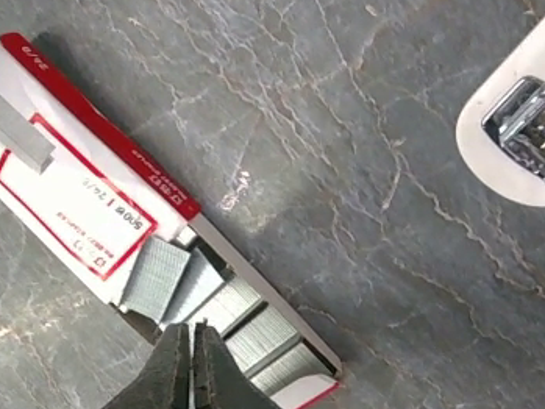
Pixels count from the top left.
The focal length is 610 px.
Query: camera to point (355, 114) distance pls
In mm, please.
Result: 149 mm
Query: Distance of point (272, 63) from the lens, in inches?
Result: 5.9 in
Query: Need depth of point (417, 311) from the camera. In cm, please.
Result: 15.7 cm
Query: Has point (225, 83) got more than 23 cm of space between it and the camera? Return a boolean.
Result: False
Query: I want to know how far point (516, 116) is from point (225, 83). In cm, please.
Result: 6.7 cm
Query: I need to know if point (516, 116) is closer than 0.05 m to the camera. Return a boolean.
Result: False
